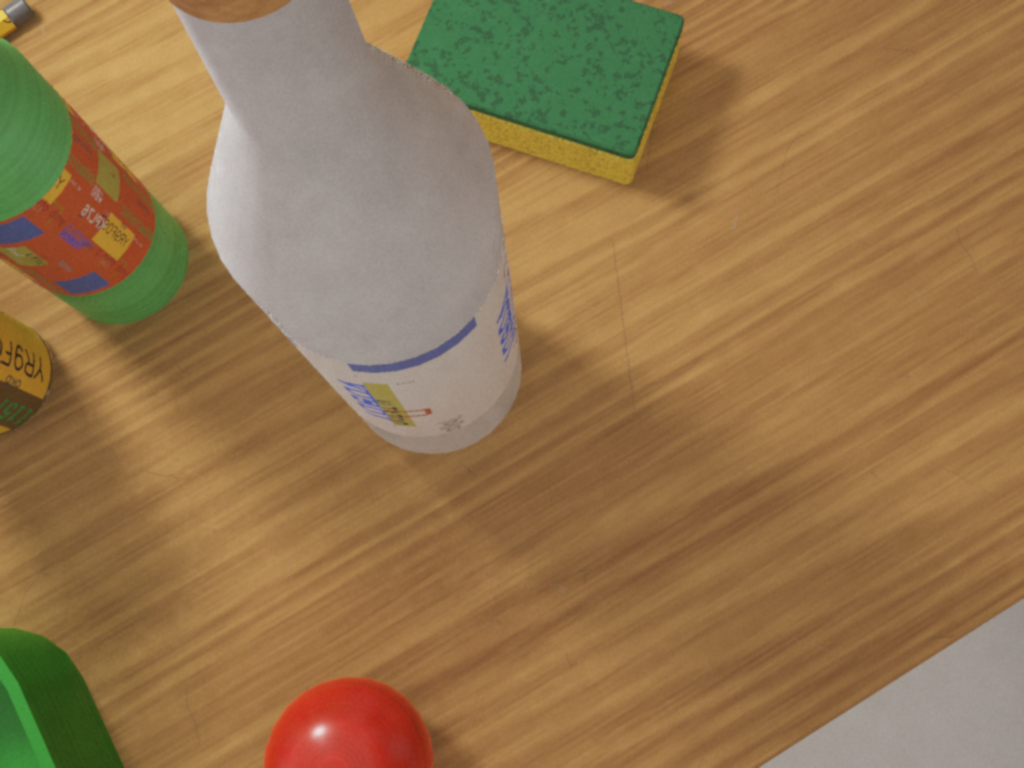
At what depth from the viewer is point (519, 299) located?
0.45m

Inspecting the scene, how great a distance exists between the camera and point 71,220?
14.53 inches

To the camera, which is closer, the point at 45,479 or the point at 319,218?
the point at 319,218

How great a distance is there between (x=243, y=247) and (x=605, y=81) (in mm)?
241

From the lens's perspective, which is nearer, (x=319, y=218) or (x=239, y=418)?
(x=319, y=218)

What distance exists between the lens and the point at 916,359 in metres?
0.44

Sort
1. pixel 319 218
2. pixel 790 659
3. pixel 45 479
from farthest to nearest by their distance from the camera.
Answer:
pixel 45 479 → pixel 790 659 → pixel 319 218

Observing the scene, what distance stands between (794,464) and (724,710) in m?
0.10

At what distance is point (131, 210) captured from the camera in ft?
1.32

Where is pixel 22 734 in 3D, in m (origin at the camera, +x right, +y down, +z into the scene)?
(-0.199, 0.142, 0.417)

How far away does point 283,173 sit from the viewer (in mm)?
219

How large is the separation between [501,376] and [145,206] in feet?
0.54

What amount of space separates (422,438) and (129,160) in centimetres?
20.4

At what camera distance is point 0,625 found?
0.43 meters

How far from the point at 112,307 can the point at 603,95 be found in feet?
0.75

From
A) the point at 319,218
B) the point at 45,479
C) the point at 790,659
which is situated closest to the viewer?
the point at 319,218

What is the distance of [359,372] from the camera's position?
0.30 m

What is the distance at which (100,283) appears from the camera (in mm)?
414

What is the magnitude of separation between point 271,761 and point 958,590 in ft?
0.91

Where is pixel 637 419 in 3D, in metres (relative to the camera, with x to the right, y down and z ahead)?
(0.054, 0.015, 0.439)

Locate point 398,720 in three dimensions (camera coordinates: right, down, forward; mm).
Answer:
(-41, 122, 371)

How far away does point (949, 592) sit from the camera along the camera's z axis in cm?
41.6
